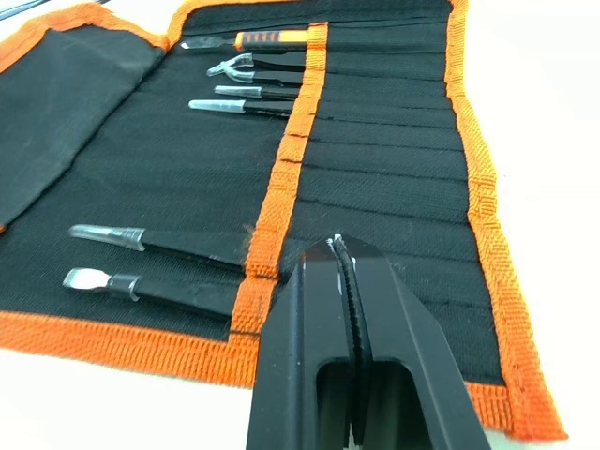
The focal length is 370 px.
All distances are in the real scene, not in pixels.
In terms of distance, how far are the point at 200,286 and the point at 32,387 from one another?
0.156 ft

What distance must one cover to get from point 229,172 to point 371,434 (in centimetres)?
10.1

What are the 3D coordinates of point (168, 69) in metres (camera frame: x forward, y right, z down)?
(0.201, -0.071, -0.083)

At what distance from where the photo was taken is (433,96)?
0.547 ft

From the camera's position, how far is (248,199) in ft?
0.426

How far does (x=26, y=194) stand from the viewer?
0.136 meters

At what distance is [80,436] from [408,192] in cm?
11.3

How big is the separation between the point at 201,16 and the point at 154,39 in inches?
1.36

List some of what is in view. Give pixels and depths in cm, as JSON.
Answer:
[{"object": "tool roll", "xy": [375, 158], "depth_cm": 13.7}]

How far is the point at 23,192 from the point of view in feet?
0.445

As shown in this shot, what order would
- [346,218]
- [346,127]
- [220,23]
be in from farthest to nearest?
[220,23] → [346,127] → [346,218]

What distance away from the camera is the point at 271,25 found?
212 mm

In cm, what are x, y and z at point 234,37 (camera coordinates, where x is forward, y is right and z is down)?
(20.9, -3.6, -10.5)

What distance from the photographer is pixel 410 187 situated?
0.413ft

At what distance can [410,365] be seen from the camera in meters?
0.056

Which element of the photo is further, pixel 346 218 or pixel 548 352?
pixel 346 218

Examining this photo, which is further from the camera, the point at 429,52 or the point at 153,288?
the point at 429,52

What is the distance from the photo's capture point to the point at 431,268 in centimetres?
10.5
